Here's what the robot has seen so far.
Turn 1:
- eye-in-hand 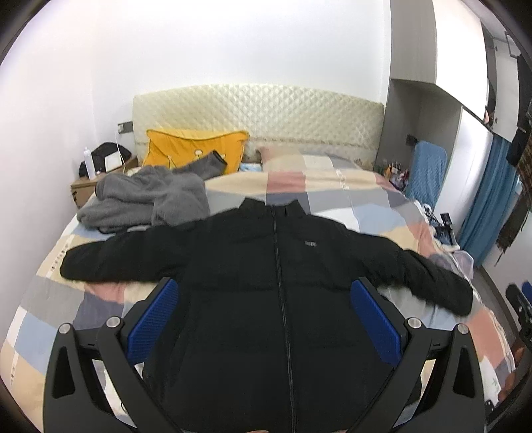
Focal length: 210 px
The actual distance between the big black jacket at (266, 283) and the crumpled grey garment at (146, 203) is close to 55.6 centimetres.
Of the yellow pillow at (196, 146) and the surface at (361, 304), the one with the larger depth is the yellow pillow at (196, 146).
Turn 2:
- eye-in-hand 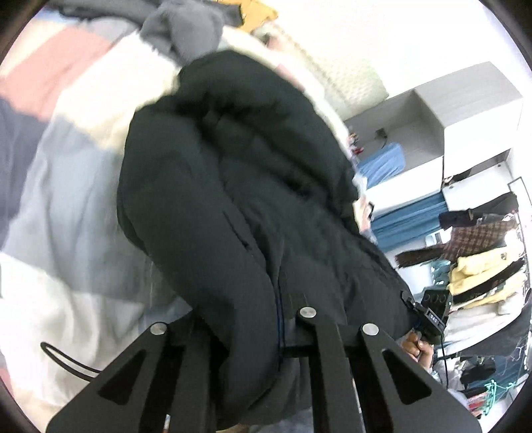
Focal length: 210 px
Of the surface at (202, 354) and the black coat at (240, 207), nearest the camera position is the surface at (202, 354).
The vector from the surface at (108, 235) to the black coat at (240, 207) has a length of 14.4 centimetres.
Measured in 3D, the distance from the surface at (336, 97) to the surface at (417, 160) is 80.2 centimetres.
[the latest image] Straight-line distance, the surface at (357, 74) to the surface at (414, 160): 80.4 centimetres.
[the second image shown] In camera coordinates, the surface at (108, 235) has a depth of 15.4 centimetres.
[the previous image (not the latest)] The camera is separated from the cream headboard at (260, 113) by 113.8 centimetres.
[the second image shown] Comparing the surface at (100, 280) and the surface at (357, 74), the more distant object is the surface at (357, 74).
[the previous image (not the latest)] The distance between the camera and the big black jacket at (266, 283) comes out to 45.2 centimetres.
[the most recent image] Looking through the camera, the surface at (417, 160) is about 122.4 centimetres away.
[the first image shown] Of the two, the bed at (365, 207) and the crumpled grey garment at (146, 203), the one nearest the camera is the crumpled grey garment.
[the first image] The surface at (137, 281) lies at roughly 45.3 centimetres from the camera.
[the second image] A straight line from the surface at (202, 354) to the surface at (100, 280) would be 14.4 centimetres long.
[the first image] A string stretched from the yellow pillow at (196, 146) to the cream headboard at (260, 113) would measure 43.4 centimetres.
